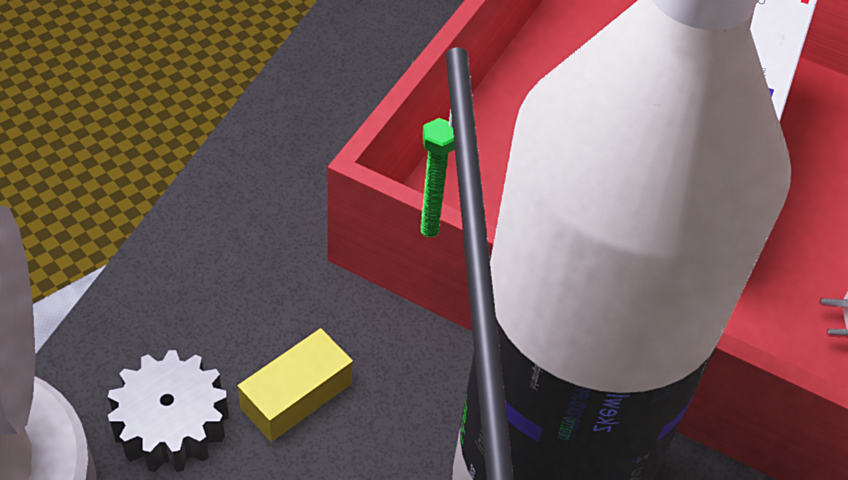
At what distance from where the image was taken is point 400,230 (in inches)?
22.80

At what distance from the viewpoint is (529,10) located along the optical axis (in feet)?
2.459

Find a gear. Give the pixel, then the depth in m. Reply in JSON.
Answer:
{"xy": [168, 411], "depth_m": 0.547}

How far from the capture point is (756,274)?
2.103 ft

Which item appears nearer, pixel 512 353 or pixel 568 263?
pixel 568 263

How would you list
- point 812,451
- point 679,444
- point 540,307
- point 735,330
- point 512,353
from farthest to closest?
point 735,330 > point 679,444 > point 812,451 > point 512,353 > point 540,307

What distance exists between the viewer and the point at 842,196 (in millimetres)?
680

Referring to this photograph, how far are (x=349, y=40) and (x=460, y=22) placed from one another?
0.116 m

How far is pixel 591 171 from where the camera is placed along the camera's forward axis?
348mm

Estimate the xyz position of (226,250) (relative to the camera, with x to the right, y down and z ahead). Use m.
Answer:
(-0.105, 0.006, 0.631)

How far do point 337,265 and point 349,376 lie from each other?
0.244 feet

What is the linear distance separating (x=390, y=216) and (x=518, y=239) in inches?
7.68

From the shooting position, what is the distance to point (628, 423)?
16.91 inches

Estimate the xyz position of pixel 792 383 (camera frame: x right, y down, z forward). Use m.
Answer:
(0.159, 0.062, 0.514)

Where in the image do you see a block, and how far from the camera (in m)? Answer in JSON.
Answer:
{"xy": [295, 384], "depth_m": 0.559}

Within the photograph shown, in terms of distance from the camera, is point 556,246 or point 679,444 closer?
point 556,246

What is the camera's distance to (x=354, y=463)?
0.559 metres

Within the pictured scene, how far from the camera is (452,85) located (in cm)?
27.0
